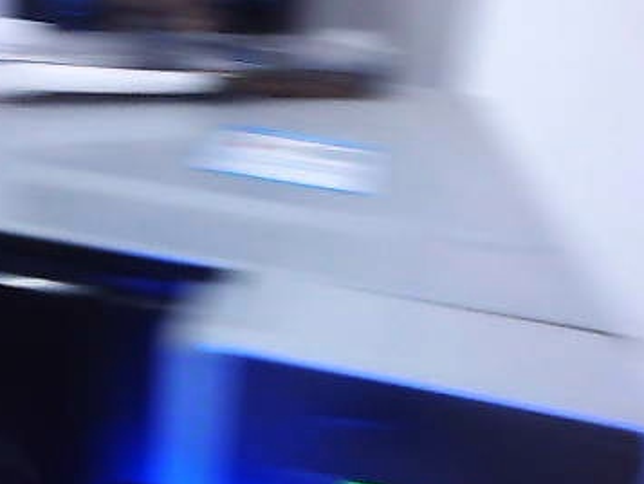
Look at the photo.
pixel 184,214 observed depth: 19 centimetres.
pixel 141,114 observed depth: 28 centimetres.
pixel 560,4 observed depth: 51 centimetres.
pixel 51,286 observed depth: 17 centimetres.
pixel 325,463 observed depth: 14 centimetres.
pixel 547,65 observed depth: 53 centimetres.
